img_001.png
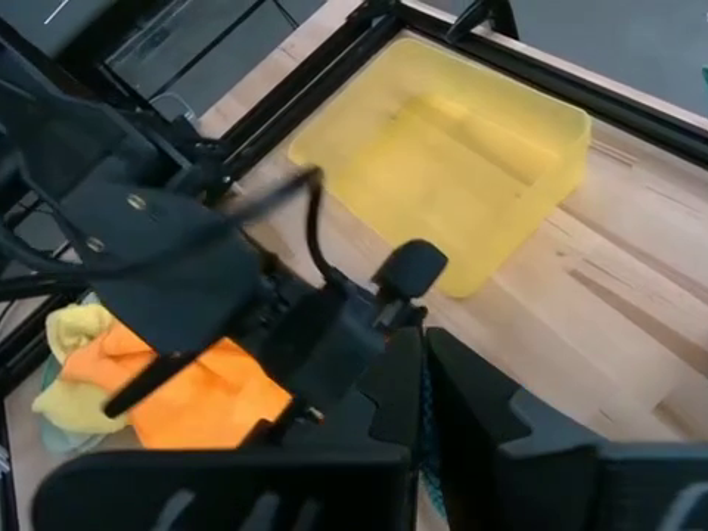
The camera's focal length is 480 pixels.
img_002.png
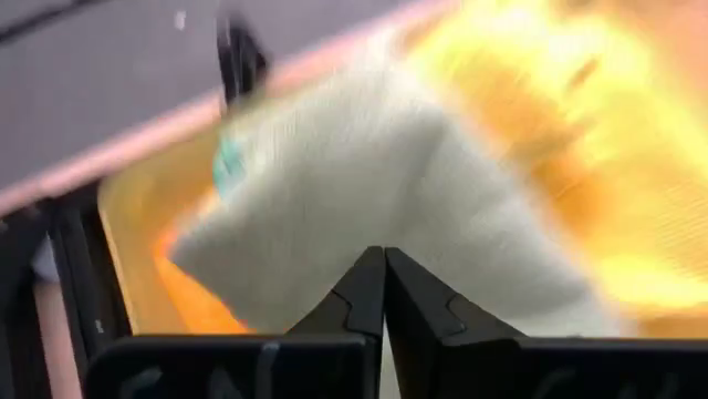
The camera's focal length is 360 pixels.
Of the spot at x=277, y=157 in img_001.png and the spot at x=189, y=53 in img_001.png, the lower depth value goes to the spot at x=277, y=157 in img_001.png.
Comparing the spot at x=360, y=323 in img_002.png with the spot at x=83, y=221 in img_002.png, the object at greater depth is the spot at x=83, y=221 in img_002.png.
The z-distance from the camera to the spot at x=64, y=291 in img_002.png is 206 millimeters.
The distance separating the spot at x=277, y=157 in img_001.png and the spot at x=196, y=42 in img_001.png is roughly 2417 millimeters.
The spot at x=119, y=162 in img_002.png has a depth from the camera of 223 millimeters.
